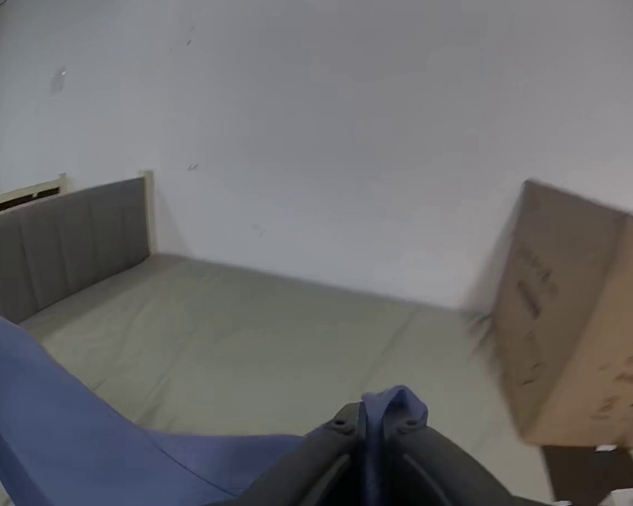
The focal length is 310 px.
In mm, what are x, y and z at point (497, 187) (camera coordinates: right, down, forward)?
(562, -219, 867)

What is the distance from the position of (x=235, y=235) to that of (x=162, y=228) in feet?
1.299

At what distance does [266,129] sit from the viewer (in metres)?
1.058

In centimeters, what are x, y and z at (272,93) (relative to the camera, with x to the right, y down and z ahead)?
(-16.8, -55.4, 101.4)

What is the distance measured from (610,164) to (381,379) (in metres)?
1.009

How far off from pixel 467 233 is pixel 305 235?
1.822 ft

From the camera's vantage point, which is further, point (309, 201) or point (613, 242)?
point (309, 201)

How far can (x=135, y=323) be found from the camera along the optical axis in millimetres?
819

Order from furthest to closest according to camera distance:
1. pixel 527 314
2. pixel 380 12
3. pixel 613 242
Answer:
pixel 380 12
pixel 527 314
pixel 613 242

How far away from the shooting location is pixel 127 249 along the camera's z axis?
48.62 inches

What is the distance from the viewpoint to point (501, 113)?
79.5 cm

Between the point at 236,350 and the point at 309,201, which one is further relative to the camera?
the point at 309,201

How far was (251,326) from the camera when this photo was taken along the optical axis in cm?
85.9

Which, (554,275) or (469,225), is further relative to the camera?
(469,225)

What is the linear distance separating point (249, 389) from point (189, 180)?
91.3 cm

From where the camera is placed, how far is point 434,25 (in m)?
0.778

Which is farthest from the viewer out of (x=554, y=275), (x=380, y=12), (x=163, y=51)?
(x=163, y=51)

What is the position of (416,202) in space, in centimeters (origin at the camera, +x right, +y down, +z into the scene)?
(31.5, -16.7, 96.8)

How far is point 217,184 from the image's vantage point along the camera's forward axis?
3.874 ft

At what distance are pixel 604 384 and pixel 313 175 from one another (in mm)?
996

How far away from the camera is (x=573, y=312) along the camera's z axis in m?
0.448

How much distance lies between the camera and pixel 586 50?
0.614 metres

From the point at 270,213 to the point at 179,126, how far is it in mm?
549
